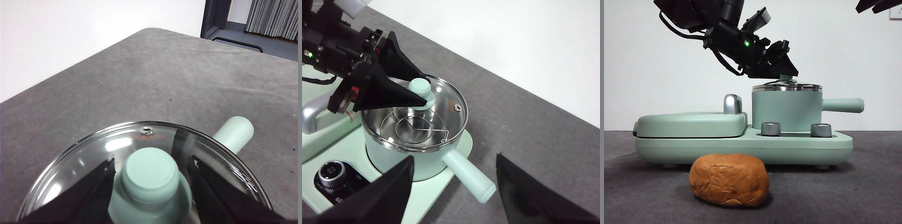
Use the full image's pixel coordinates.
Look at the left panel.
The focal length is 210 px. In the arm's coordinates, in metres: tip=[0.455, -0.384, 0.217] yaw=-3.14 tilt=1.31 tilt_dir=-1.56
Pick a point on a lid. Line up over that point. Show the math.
Lid: pixel (93, 159)
Where the gripper would land: (154, 163)
Offset right in the picture ≈ -0.052 m
Offset up in the picture ≈ 0.038 m
Picture right, in the arm's axes = (cos(yaw), sin(yaw)) = (cos(-3.14), sin(-3.14)) = (-1.000, -0.002)
Picture up, in the arm's axes = (-sin(yaw), cos(yaw)) = (0.002, -1.000)
Move = offset right × picture right + offset up × picture up = -0.052 × (-1.000, -0.002) + 0.038 × (0.002, -1.000) = (0.052, -0.038) m
Target = tip + move = (0.455, -0.384) + (0.052, -0.038) = (0.507, -0.422) m
Length of the move = √(0.052² + (-0.038)²) = 0.064 m
Lined up to begin with (within 0.02 m)? 0.064 ≥ 0.02, so no
